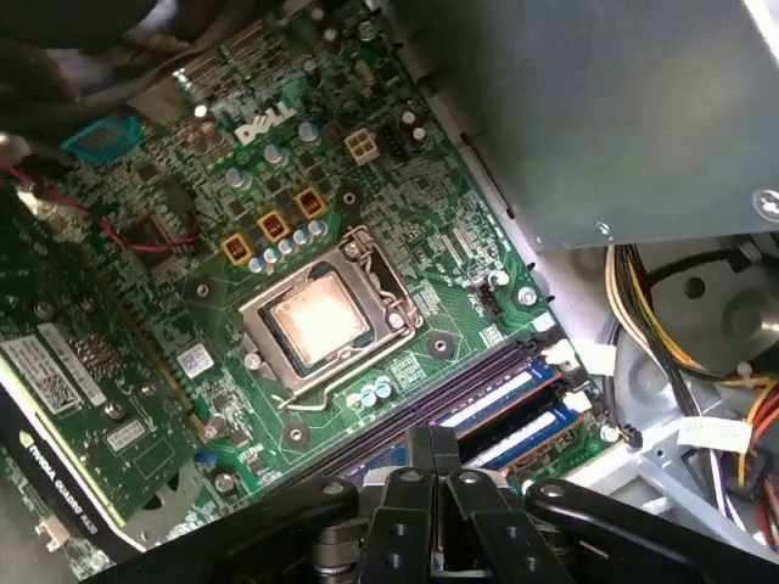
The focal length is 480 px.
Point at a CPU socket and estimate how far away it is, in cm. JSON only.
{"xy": [345, 310], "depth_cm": 20.4}
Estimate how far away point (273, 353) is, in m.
0.206
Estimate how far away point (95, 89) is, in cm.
14.3
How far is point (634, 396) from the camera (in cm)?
22.5
